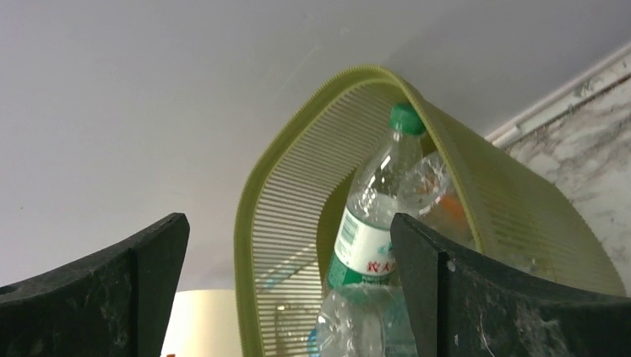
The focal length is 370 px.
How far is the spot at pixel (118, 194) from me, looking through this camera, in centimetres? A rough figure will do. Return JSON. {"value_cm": 48}
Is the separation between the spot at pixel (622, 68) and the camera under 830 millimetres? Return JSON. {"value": true}
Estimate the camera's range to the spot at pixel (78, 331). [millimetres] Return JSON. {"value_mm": 76}
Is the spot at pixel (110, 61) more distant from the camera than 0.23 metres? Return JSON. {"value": true}
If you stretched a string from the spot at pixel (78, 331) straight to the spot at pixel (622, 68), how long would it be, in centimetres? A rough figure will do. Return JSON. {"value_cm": 53}
